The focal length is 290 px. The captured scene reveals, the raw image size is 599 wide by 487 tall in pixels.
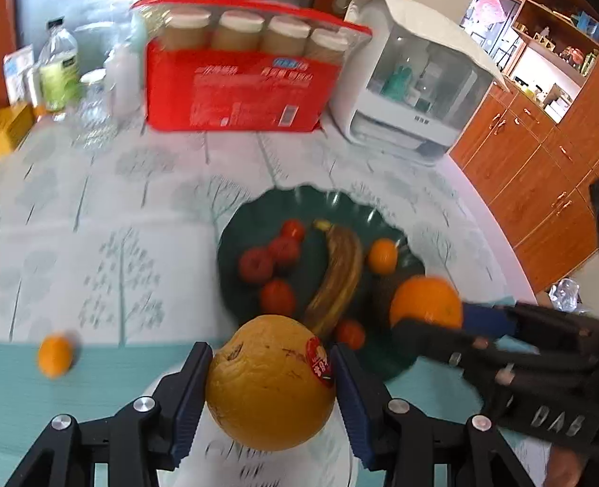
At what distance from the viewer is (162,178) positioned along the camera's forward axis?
0.33m

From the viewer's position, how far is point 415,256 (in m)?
0.34

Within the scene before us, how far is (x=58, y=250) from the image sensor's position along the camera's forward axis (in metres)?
0.23

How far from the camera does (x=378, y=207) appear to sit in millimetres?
423

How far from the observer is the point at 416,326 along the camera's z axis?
0.431 feet

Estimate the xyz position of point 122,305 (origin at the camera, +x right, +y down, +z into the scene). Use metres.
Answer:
(-0.161, 0.054, 0.226)

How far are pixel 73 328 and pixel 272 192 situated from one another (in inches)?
10.09

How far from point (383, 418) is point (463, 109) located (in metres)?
0.58

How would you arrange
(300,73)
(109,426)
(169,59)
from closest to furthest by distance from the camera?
1. (109,426)
2. (169,59)
3. (300,73)

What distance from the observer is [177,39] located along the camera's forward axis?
0.877 ft

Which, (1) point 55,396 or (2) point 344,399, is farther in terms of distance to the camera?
(1) point 55,396

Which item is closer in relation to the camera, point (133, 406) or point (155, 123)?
point (133, 406)

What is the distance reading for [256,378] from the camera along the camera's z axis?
0.284 feet

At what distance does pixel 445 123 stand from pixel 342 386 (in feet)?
1.78

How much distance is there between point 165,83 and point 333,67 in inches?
9.39

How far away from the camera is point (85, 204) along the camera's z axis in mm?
275

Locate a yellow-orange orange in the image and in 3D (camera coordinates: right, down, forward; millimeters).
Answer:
[264,386], at (-10, 46, 85)

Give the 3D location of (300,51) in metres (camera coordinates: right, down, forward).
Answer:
(0.010, -0.272, 0.346)

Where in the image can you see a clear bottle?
[59, 70]
